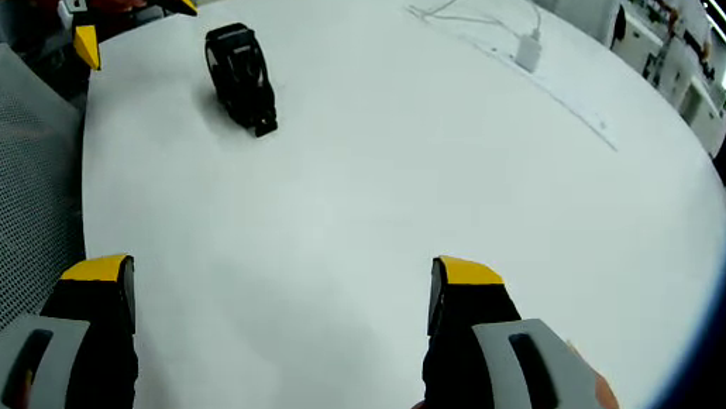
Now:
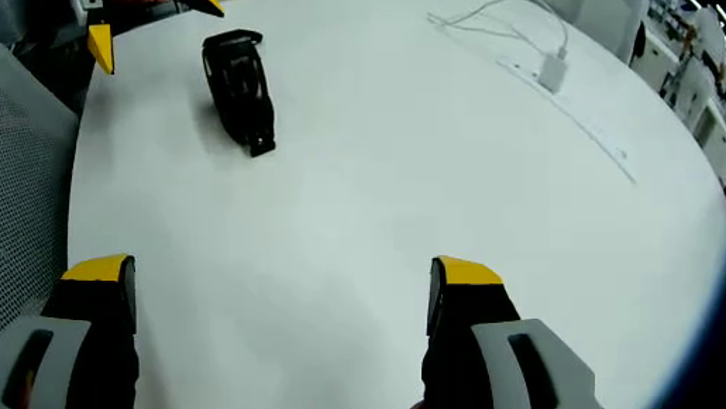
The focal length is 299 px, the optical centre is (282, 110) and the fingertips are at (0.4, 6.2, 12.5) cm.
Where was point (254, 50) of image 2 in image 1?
[254, 39]
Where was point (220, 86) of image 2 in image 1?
[223, 74]
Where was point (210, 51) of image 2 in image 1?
[213, 43]
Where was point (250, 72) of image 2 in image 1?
[252, 59]
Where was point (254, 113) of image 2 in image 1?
[256, 98]
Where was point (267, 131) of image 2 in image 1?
[269, 112]
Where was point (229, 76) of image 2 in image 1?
[233, 63]
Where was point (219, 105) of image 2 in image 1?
[221, 92]
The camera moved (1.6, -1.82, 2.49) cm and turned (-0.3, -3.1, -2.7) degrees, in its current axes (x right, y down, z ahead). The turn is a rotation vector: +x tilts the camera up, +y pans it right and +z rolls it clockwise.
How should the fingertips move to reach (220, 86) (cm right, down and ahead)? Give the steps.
Match in image 1: (223, 74)
Lens distortion: small
With the camera's turn undone = (223, 74) rotated by (0.3, 3.1, 2.7) degrees = (241, 70)
Shift in x = 241 - 220 = 21 px
Pixels from centre = 241 - 282 = -41 px
Depth = (focal length · move right - pixels from centre · move ahead) / shift = (299 · 1.6 - (-41) · 2.49) / 21 = (478.4 - (-102.09)) / 21 = 580.49 / 21 = 27.6 cm
Right of the camera = (x - centre x) · depth / focal length = (220 - 282) · 27.6 / 299 = -5.7 cm
Down from the camera = (y - centre y) · depth / focal length = (86 - 110) · 27.6 / 299 = -2.2 cm
From the fingertips = (right, down, depth) - fingertips = (-5.7, -2.2, 27.6) - (0.4, 6.2, 12.5) = (-6.1, -8.4, 15.1) cm
Between the fingers? no
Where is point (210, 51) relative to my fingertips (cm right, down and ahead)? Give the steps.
Match in image 1: (213, 43)
Lens distortion: small
With the camera's turn undone = (213, 43) rotated by (0.3, 3.1, 2.7) degrees = (233, 39)
Shift in x = 233 - 210 = 23 px
Pixels from centre = 233 - 282 = -49 px
Depth = (focal length · move right - pixels from centre · move ahead) / shift = (299 · 1.6 - (-49) · 2.49) / 23 = (478.4 - (-122.01)) / 23 = 600.41 / 23 = 26.1 cm
Right of the camera ≈ -6.5 cm
Down from the camera ≈ -5.3 cm
From the fingertips = (right, down, depth) - fingertips = (-6.5, -5.3, 26.1) - (0.4, 6.2, 12.5) = (-6.9, -11.5, 13.6) cm
Between the fingers? no
